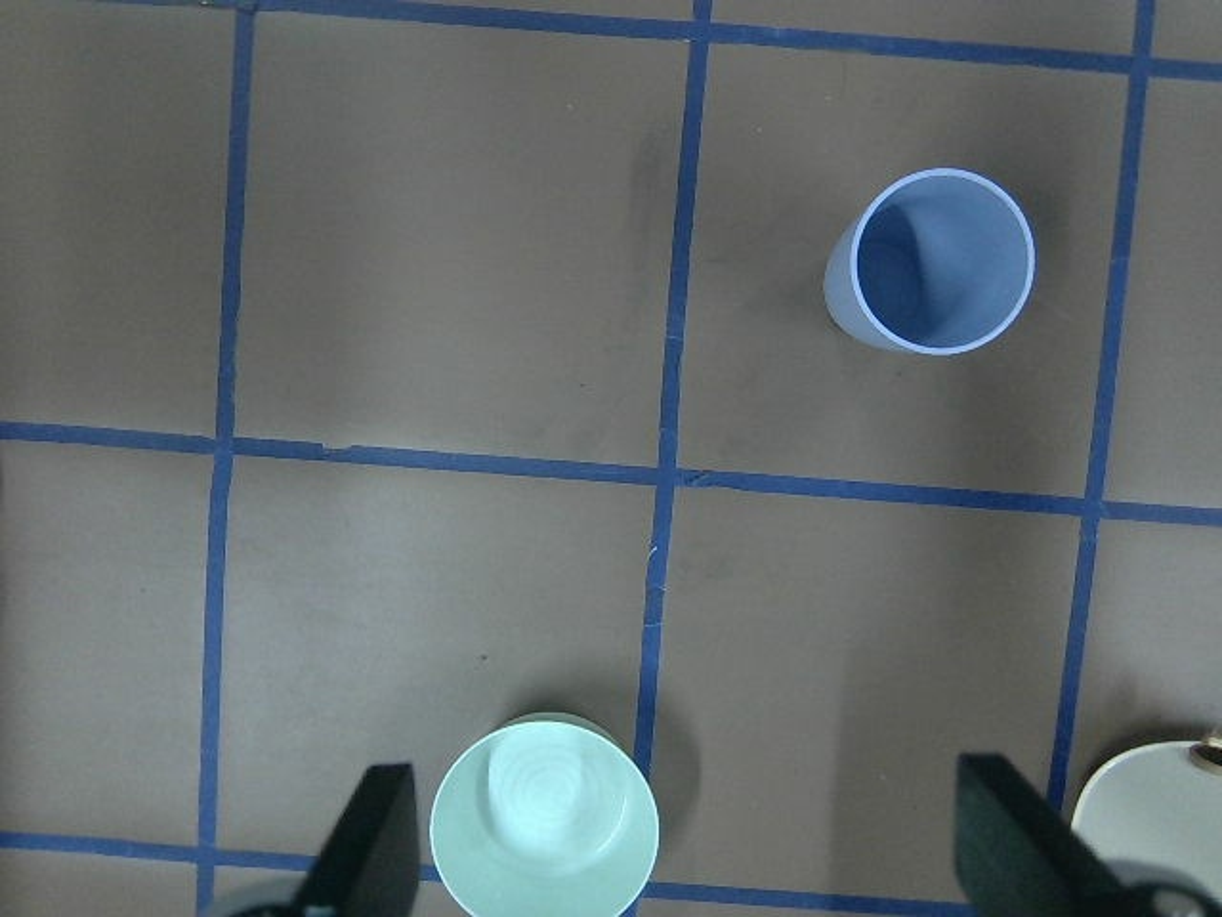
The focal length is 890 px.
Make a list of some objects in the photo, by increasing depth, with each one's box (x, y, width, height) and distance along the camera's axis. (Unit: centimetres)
light blue cup: [825, 168, 210, 187], 44.5 cm
light green cup: [430, 713, 229, 204], 50.3 cm

